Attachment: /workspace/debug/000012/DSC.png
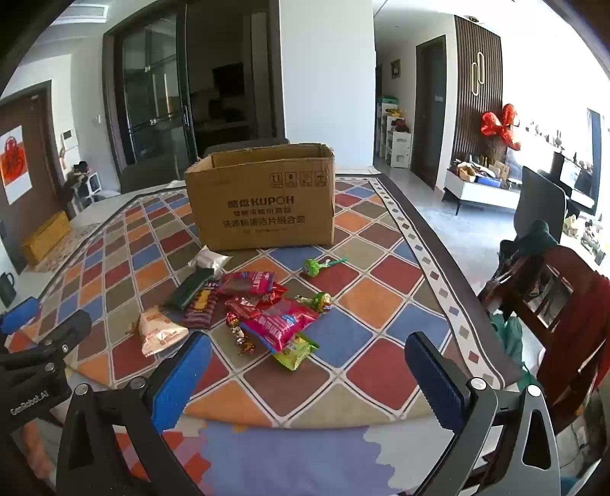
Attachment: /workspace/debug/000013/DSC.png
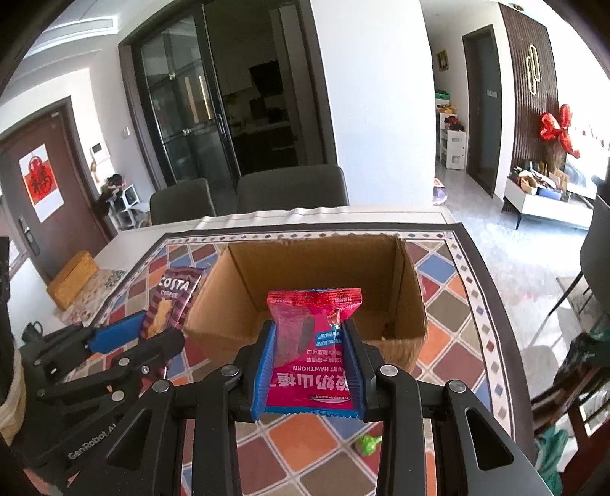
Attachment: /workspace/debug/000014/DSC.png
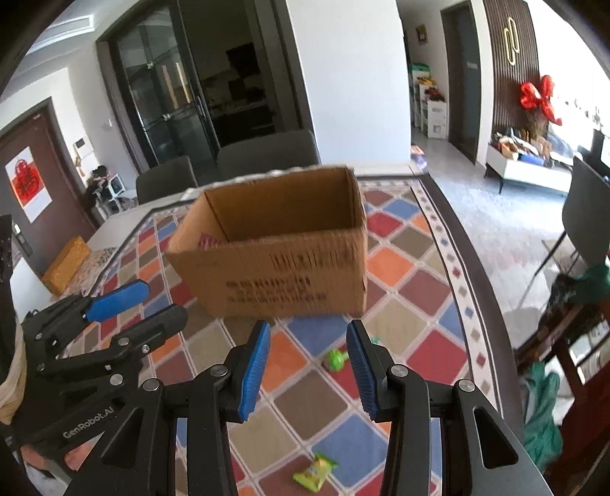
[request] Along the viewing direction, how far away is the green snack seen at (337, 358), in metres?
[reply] about 0.251 m
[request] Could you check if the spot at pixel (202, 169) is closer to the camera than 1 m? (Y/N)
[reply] N
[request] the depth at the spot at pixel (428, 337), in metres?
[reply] about 0.265 m
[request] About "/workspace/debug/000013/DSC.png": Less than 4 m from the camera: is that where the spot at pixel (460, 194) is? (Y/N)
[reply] Y
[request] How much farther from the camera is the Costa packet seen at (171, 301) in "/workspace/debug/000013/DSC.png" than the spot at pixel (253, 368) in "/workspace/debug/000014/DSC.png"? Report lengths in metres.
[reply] 0.062 m
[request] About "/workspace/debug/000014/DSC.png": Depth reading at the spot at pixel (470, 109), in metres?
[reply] about 1.906 m
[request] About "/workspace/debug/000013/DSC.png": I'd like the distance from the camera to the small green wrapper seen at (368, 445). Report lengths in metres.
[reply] about 0.195 m
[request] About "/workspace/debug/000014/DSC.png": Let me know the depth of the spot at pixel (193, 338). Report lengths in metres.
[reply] about 0.327 m
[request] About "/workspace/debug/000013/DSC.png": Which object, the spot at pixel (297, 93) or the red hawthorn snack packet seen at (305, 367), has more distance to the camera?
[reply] the spot at pixel (297, 93)
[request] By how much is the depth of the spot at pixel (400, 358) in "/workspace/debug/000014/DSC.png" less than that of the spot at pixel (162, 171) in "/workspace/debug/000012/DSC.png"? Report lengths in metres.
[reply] 0.637 m
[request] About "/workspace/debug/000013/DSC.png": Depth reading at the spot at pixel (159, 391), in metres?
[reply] about 0.060 m
